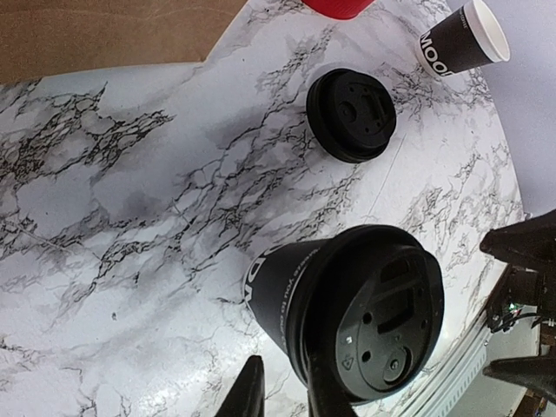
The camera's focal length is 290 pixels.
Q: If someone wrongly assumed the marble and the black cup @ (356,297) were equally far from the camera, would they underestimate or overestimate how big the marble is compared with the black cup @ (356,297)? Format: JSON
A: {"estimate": "underestimate"}
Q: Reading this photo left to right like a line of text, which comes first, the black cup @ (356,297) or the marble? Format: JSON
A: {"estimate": "the marble"}
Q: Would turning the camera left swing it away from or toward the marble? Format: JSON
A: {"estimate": "toward"}
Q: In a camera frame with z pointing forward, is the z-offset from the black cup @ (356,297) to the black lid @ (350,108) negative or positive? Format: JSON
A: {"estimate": "positive"}
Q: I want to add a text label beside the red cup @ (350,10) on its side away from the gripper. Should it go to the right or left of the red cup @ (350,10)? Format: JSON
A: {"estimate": "right"}
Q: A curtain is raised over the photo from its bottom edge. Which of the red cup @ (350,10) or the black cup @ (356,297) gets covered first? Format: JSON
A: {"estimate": "the black cup"}
